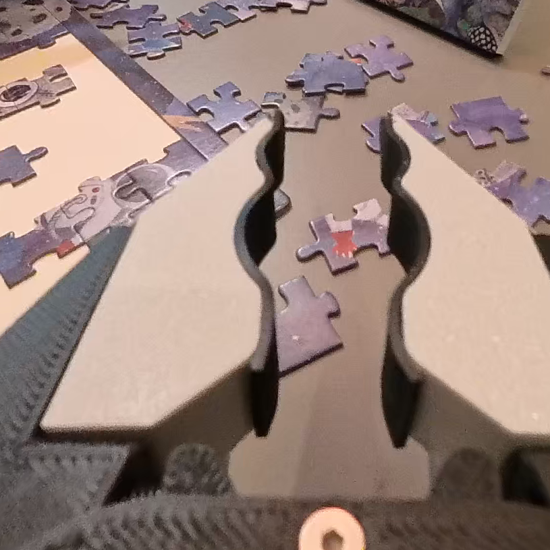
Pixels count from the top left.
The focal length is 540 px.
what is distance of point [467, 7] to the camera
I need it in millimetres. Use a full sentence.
The camera's distance to point [467, 7] comes out to 268 millimeters.
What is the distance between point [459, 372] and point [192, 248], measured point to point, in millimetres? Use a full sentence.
A straight line from point [459, 372] to point [192, 248] would be 46 millimeters long.
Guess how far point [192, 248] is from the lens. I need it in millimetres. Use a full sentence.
The camera depth at point [192, 248] is 92 millimeters.
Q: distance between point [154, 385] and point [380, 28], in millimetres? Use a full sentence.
Point [380, 28] lies at a distance from point [154, 385] of about 289 millimeters.
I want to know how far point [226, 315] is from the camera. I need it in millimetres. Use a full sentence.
As far as I can tell, point [226, 315] is 81 millimeters from the camera.
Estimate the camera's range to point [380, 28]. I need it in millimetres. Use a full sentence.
As far as I can tell, point [380, 28] is 299 millimeters from the camera.
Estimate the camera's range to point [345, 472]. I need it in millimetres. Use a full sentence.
From where the picture was taken, point [345, 472] is about 176 millimeters away.
